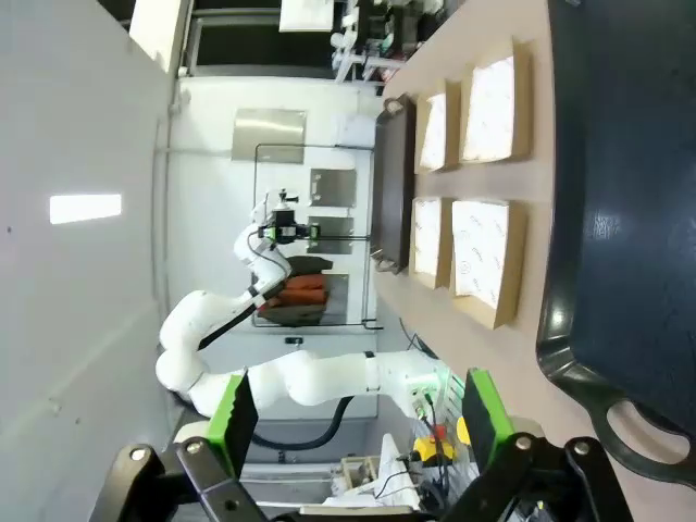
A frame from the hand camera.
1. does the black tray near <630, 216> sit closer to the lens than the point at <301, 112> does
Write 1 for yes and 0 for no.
1
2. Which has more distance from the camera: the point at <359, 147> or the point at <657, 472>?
point at <359, 147>
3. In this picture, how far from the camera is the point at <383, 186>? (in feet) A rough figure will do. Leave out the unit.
3
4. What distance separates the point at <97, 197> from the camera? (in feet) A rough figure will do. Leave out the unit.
8
